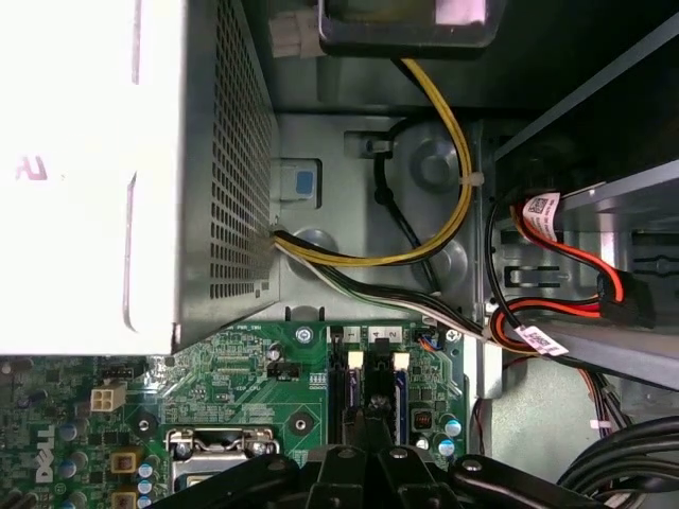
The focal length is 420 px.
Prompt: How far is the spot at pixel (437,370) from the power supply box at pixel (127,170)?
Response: Approximately 17.9 cm.

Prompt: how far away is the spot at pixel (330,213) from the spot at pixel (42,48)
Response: Looks like 16.1 cm.

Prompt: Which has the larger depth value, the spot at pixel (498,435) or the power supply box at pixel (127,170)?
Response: The spot at pixel (498,435), it's more distant.

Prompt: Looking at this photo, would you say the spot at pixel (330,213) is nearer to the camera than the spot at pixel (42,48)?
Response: No

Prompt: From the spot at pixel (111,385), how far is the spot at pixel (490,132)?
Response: About 22.8 cm apart.

